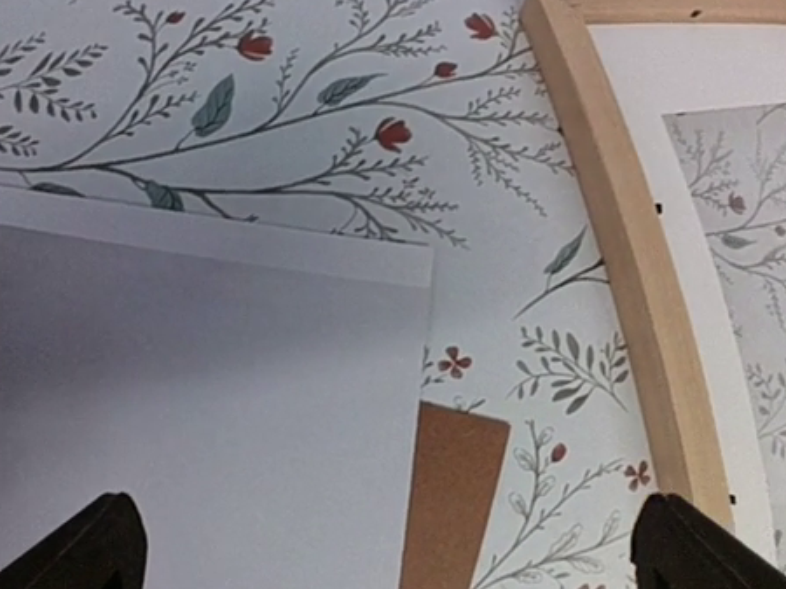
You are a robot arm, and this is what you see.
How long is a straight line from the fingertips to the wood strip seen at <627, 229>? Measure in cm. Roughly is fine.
17 cm
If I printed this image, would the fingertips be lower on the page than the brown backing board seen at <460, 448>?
yes
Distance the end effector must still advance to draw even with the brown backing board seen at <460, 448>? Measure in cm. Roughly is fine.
10 cm
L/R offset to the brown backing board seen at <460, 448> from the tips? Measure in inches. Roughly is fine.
right: 1 in
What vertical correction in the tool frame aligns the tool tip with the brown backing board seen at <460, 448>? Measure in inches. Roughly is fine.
down: 3 in
